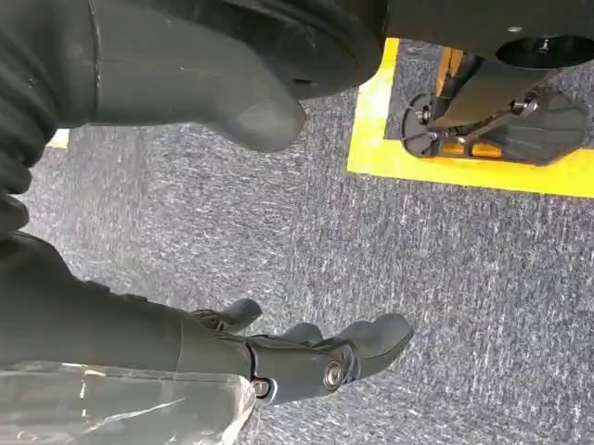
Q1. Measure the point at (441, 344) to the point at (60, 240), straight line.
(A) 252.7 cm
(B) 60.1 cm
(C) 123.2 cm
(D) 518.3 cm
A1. (C)

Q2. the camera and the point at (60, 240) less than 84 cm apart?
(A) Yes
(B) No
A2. (B)

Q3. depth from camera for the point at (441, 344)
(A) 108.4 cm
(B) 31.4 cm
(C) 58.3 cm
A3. (C)

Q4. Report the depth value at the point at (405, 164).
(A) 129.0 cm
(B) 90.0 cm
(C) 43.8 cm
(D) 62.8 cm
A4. (D)

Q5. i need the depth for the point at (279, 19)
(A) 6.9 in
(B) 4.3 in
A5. (B)

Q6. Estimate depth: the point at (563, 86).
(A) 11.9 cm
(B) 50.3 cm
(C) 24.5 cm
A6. (B)

